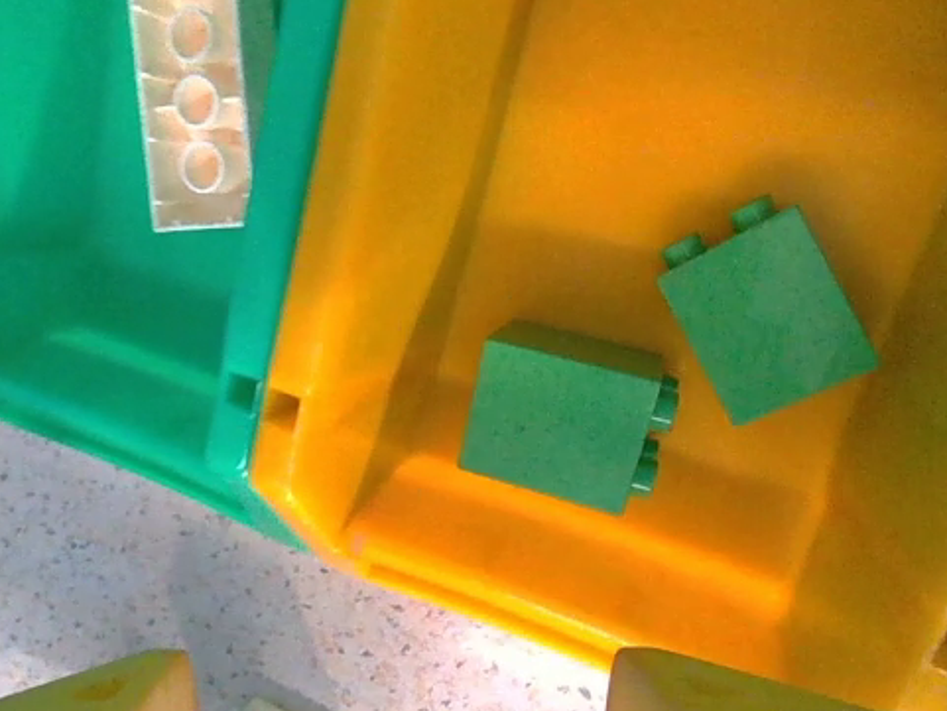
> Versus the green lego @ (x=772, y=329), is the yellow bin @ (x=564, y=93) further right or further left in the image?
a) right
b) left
b
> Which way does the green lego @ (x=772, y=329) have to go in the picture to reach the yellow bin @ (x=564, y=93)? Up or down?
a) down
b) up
b
